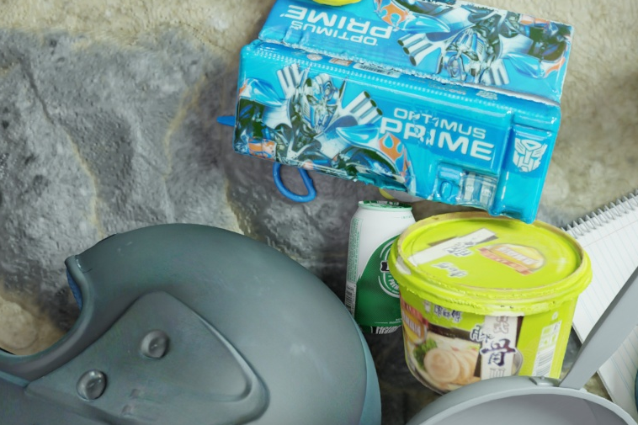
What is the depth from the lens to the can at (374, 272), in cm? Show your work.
Edge pixels: (386, 200), (367, 333)
Actual span across the line of sight: about 10.8 cm
Span in pixels = sqrt((386 - 367)^2 + (333 - 200)^2) = 134 px
Focal length: about 770 px
Distance = focal length * actual span / span in pixels = 770 * 10.8 / 134 = 62.1 cm
